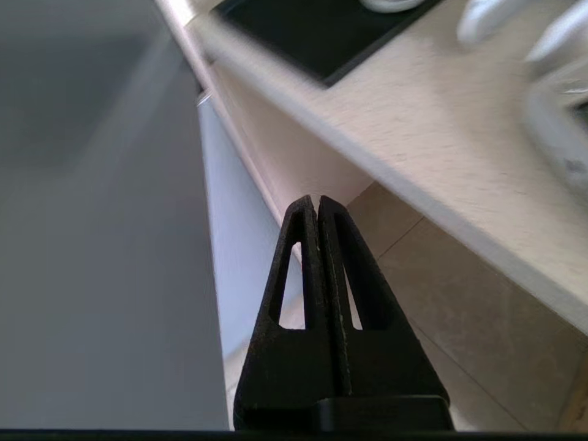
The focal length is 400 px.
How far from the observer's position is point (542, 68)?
0.416 m

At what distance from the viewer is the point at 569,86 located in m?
0.341

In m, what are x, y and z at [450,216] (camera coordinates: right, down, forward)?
(0.141, -0.004, 0.360)

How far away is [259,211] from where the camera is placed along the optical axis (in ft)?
2.957

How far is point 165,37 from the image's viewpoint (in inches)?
21.71

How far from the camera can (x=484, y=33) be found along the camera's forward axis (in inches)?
17.88

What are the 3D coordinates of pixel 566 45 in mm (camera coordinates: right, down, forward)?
(280, -180, 409)

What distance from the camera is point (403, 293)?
1.230 meters

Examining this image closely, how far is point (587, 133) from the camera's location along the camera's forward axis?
0.316 metres

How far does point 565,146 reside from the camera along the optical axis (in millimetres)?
327

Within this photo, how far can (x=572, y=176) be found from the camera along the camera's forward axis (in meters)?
0.330
